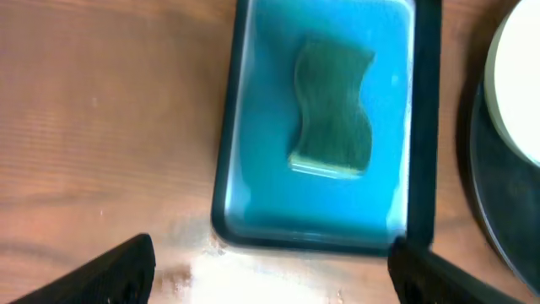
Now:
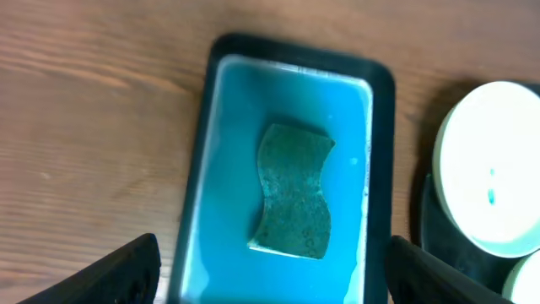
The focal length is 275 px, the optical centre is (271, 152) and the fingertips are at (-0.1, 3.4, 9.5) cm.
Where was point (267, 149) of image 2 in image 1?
[304, 66]
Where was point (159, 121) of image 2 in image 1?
[195, 45]
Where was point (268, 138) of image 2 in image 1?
[304, 57]
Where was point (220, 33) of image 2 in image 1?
out of view
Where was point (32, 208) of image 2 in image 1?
[84, 135]
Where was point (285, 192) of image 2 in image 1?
[324, 108]
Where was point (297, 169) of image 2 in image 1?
[335, 85]
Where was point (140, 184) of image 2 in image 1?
[180, 107]
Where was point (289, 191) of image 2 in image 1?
[327, 107]
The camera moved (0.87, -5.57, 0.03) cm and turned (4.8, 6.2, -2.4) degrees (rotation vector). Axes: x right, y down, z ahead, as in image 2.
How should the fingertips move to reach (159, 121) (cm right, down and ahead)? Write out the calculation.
Match in image 1: (195, 45)
Lens distortion: small
With the camera's turn undone = (195, 45) rotated by (-4.8, -6.2, 2.4) degrees = (169, 64)
Disparity in y = 64 - 121 = -57 px
Pixels from centre = 64 - 152 = -88 px
Depth = (focal length * move down - pixels from centre * move ahead) / disparity = (275 * (-5.57) - (-88) * 0.03) / (-57) = (-1531.75 - (-2.64)) / (-57) = -1529.11 / (-57) = 26.8 cm
Right of the camera = (x - centre x) * depth / focal length = (159 - 271) * 26.8 / 275 = -10.9 cm
Down from the camera = (y - centre y) * depth / focal length = (121 - 152) * 26.8 / 275 = -3.0 cm
Offset = (right, down, depth) - fingertips = (-10.9, -3.0, 26.8) - (-0.1, 3.4, 9.5) = (-10.8, -6.4, 17.3) cm
Would the fingertips close on that exact spot? no
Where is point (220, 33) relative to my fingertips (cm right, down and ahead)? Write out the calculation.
Match in image 1: out of view, so can't triangulate
Estimated depth: about 29.4 cm
Right of the camera = (x - centre x) * depth / focal length = (220 - 271) * 29.4 / 275 = -5.5 cm
Down from the camera = (y - centre y) * depth / focal length = (33 - 152) * 29.4 / 275 = -12.7 cm
Offset = (right, down, depth) - fingertips = (-5.5, -12.7, 29.4) - (-0.1, 3.4, 9.5) = (-5.4, -16.1, 19.9) cm
Would the fingertips close on that exact spot? no
